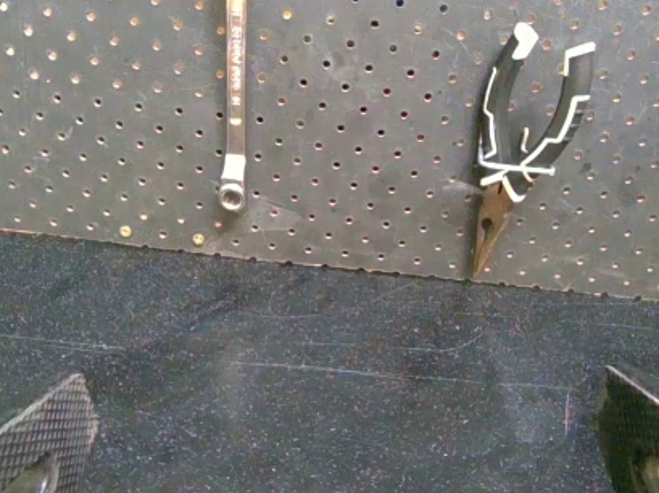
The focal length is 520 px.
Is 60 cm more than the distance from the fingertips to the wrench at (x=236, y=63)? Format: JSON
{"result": true}
